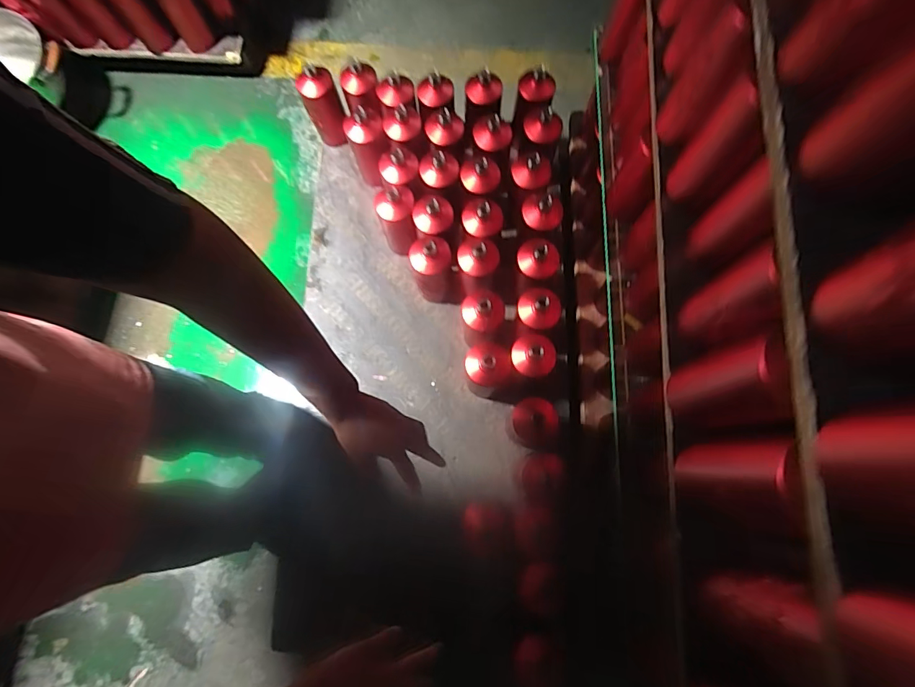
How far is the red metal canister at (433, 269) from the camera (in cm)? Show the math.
Edge pixels: (429, 235), (432, 302)
Actual size ≈ 14.5 cm
Size in pixels = √((432 - 429)² + (302 - 235)²) = 67 px
Focal length ≈ 450 px
Depth = focal length · actual size / size in pixels = 450 · 14.5 / 67 = 97.4 cm
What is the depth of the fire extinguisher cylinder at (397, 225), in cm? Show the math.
Edge pixels: (393, 186), (398, 254)
Actual size ≈ 15.4 cm
Size in pixels = √((398 - 393)² + (254 - 186)²) = 68 px
Depth = focal length · actual size / size in pixels = 450 · 15.4 / 68 = 101.9 cm
